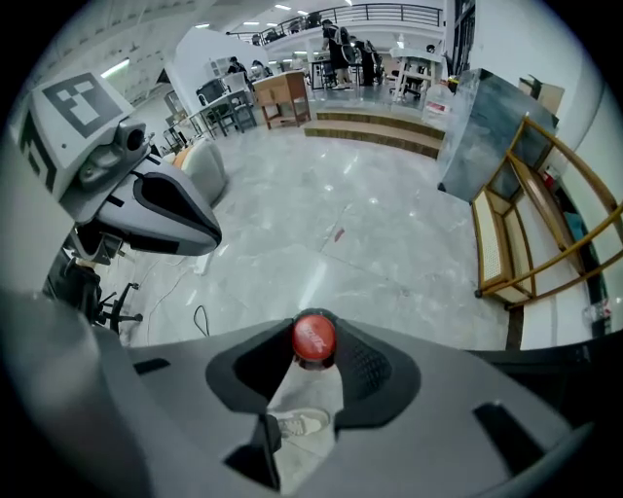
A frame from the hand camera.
How much farther away does the point at (189, 268) sit than the red cap at (313, 338)?
72.6 cm
Estimate the distance that separates the point at (332, 308) and the red cap at (313, 338).
53.3 cm
What is the distance between the camera and the point at (299, 256)?
74.3 cm
